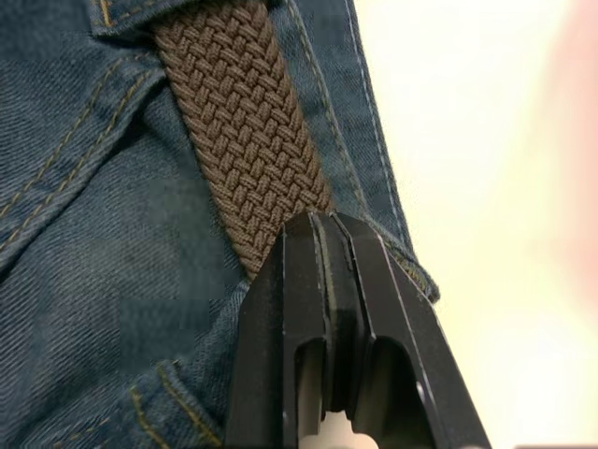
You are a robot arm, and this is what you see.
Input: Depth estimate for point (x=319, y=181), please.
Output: I'd estimate 10.3cm.
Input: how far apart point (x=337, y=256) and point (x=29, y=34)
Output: They're about 9.7cm apart.
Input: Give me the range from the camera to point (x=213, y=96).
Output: Maybe 9.9cm.
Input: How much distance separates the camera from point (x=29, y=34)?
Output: 9.3cm from the camera.
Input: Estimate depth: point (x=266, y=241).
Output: I'd estimate 9.8cm.
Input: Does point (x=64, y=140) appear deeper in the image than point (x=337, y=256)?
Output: yes
